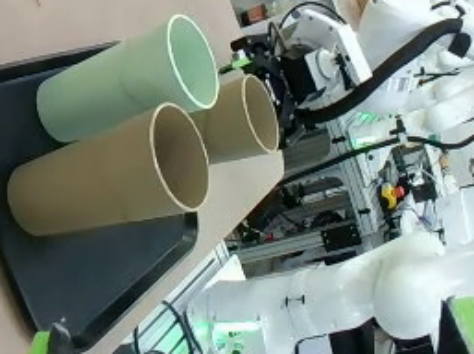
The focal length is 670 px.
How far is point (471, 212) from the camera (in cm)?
261.5
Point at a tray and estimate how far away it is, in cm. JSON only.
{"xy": [78, 281], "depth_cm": 61.2}
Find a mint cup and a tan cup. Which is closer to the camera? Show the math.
Mint cup: at (165, 67), depth ≈ 55.5 cm
Tan cup: at (141, 170), depth ≈ 48.7 cm
Depths: 48.7 < 55.5
Answer: tan cup
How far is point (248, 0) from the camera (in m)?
3.533
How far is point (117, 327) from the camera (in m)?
0.635
